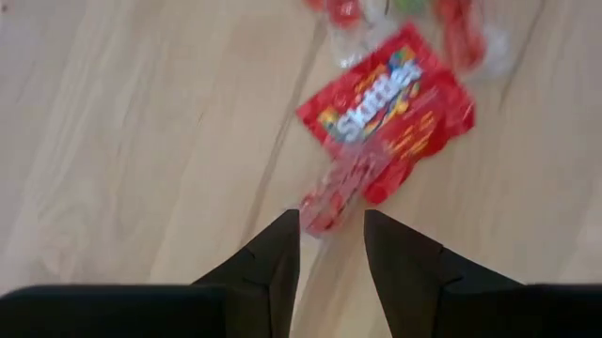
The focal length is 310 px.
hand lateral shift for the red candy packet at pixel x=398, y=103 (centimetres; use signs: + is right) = +4.3
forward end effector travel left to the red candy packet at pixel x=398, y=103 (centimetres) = 7.7
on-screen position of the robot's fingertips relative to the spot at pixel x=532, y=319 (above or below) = above
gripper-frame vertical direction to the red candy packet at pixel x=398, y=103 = up
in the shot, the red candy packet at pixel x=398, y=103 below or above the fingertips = above
